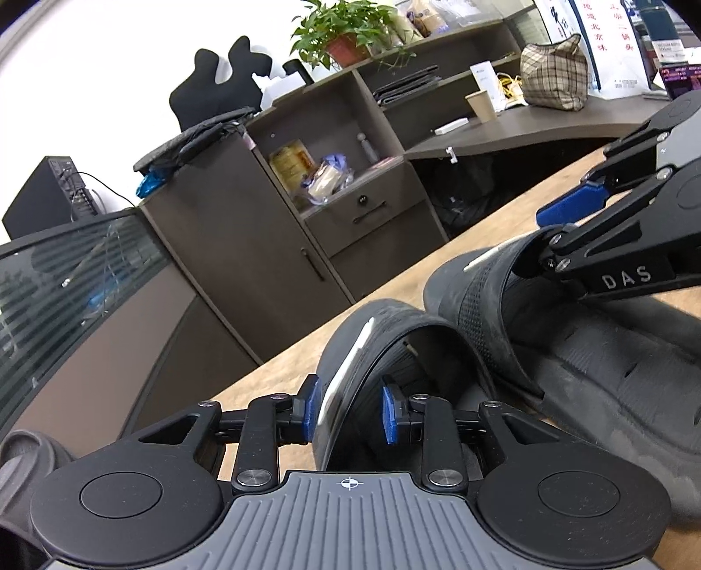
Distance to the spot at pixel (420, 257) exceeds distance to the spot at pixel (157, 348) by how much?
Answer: Looks like 517 millimetres.
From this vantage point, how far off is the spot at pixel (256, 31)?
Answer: Roughly 992 millimetres.
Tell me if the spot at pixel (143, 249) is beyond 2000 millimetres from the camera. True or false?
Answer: false
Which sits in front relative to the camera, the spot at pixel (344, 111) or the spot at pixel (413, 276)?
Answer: It looks like the spot at pixel (413, 276) is nearer.
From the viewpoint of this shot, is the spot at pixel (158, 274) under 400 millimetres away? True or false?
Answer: false
